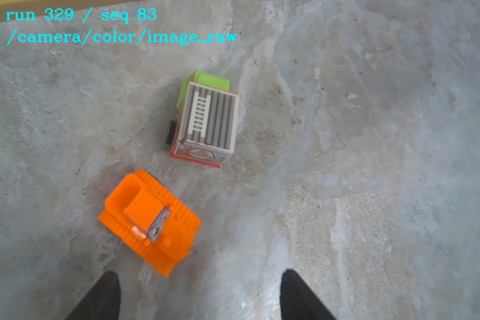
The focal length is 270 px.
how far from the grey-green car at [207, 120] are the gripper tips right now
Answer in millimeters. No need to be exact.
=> 62
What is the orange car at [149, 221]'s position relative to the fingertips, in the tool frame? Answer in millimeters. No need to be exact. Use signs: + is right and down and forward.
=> -19, -9, 19
